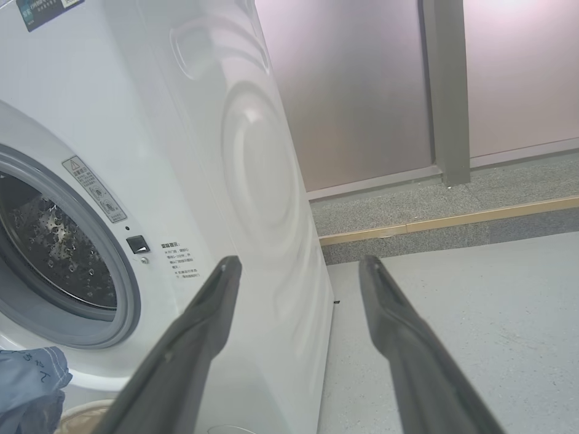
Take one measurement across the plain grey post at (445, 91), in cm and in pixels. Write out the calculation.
Real size ~ 11.6 cm
Opposite edges: (431, 92), (466, 90)
Size in the image = sqrt((466 - 431)**2 + (92 - 90)**2) = 35 px
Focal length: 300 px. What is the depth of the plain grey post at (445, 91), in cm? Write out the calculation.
Depth = focal length * real size / size in the image = 300 * 11.6 / 35 = 99.4 cm
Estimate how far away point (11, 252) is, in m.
0.515
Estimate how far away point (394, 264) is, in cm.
98.4
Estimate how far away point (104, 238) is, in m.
0.365
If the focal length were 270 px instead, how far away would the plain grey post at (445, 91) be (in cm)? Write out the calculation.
Depth = focal length * real size / size in the image = 270 * 11.6 / 35 = 89.5 cm
